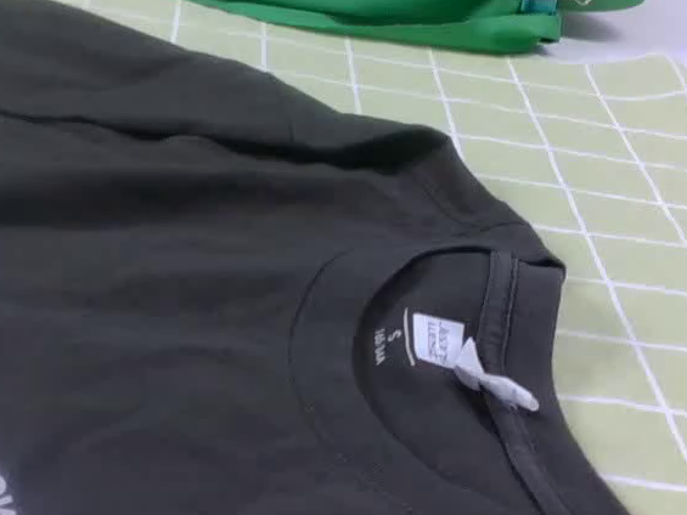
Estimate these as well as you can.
closer: point (595,363) or point (232,425) = point (232,425)
relative depth point (324,284) wrt point (135,476) (m) = 0.097
distance between point (360,211) and point (135,476) (m) = 0.186
which nearer point (617,168) vs point (562,338) = point (562,338)
